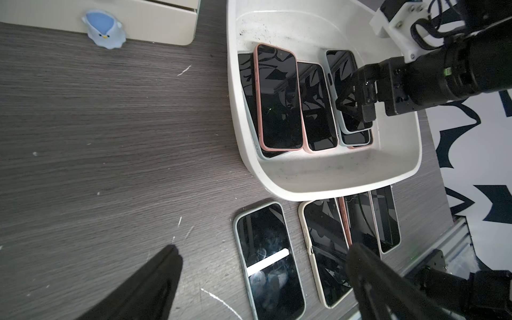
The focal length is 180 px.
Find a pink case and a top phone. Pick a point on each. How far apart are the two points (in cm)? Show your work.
Pink case: at (265, 148), depth ≈ 24.5 cm
Top phone: at (276, 79), depth ≈ 26.6 cm
Offset in the image plane ≈ 9.8 cm
Depth offset = 26.6 − 24.5 = 2.1 cm
Distance = √(offset in the image plane² + depth offset²) = √(9.8² + 2.1²) = 10.0 cm
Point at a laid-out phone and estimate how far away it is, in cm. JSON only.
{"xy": [269, 266], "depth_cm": 23.6}
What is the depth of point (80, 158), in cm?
17.2
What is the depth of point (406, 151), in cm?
33.5
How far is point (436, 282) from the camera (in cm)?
36.1
